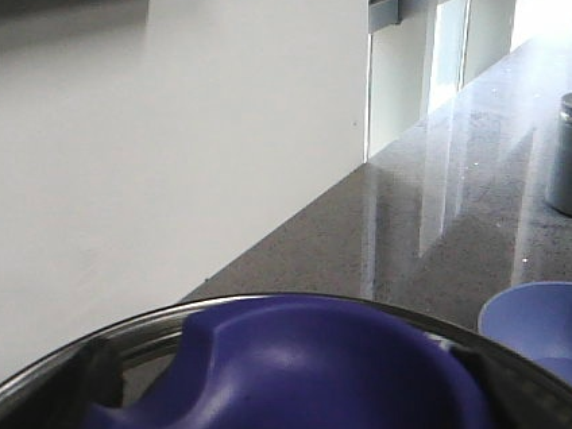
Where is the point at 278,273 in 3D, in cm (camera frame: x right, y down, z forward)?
(-0.7, 5.7, 64.2)

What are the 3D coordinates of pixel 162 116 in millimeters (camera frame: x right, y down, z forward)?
(-97, -77, 521)

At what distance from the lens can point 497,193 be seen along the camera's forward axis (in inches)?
31.46

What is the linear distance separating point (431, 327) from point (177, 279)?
1.385ft

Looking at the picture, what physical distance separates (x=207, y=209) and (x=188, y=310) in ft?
1.376

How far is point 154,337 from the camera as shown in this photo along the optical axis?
0.175 meters

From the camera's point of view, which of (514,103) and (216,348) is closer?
(216,348)

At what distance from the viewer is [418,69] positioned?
1.692 meters

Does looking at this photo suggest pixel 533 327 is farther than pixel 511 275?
No

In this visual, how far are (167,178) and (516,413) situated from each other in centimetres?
47.6

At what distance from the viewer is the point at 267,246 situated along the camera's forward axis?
0.689 meters

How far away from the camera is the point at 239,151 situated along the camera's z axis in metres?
0.626

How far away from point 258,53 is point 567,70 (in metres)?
0.872

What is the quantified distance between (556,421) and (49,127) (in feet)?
1.308

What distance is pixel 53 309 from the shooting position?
471 millimetres

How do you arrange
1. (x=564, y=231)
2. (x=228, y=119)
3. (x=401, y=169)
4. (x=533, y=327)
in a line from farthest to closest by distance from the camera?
1. (x=401, y=169)
2. (x=564, y=231)
3. (x=228, y=119)
4. (x=533, y=327)

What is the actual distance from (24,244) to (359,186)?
467 mm

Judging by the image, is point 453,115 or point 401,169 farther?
point 453,115

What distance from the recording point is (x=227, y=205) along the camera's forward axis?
0.632 meters

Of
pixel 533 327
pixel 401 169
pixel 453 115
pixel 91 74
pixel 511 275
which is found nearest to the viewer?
pixel 91 74

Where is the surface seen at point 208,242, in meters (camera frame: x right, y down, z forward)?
(-0.072, 0.026, 0.620)

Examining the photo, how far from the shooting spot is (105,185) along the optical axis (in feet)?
1.592

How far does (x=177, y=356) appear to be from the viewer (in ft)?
0.354
